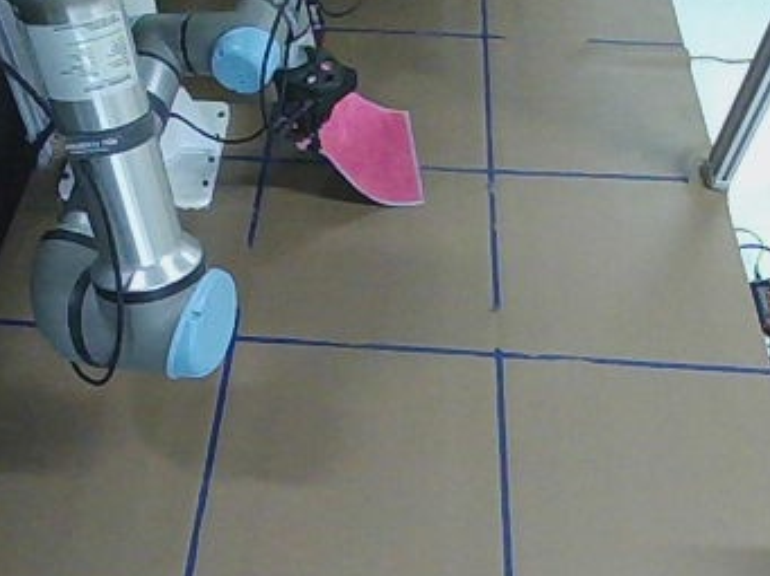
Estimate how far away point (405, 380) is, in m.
1.204
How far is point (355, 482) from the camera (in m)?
1.115
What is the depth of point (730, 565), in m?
1.048
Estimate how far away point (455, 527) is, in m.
1.077
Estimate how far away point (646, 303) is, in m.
1.294
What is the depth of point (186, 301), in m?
0.833
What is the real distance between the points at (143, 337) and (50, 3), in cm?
32.3
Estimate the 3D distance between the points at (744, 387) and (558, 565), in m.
0.406
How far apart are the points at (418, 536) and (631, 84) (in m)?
1.043
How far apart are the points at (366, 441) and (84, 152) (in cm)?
56.8
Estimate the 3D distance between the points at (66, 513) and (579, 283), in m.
0.833
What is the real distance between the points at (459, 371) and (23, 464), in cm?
62.0
